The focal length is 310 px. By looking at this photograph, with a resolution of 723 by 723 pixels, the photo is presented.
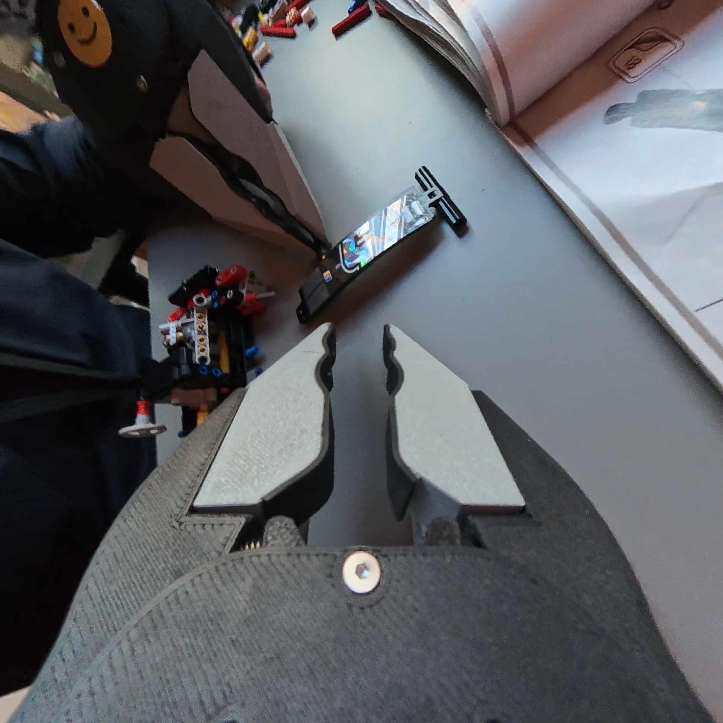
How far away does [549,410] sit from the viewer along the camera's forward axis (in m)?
0.112

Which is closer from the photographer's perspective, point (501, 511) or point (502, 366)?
point (501, 511)

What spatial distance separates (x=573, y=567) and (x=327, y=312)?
0.154m

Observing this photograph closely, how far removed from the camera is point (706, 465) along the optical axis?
8.8 centimetres

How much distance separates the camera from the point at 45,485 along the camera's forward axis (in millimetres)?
243

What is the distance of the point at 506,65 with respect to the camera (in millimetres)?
111

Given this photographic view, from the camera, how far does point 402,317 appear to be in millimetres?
153

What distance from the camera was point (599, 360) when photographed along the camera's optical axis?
10.6 centimetres

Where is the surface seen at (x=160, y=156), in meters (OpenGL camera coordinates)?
(-0.109, 0.111, -0.168)

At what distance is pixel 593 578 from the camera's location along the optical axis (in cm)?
5.3

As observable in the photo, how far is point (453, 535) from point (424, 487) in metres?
0.011

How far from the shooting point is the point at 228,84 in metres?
0.149

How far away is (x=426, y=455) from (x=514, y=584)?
29mm

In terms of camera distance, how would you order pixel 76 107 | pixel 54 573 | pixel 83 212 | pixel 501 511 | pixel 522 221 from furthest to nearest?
pixel 83 212 > pixel 54 573 > pixel 76 107 > pixel 522 221 > pixel 501 511

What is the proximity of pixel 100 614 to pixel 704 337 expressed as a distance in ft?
0.496

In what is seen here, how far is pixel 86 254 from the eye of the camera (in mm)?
490

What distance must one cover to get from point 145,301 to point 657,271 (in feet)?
2.187

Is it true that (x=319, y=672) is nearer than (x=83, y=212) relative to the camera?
Yes

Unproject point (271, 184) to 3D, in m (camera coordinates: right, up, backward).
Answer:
(-0.049, 0.096, -0.167)

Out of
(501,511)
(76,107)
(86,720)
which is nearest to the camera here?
(86,720)

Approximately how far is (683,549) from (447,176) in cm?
16.3

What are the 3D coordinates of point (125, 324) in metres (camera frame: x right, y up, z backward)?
(-0.261, 0.042, -0.344)

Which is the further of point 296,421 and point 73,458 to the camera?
point 73,458
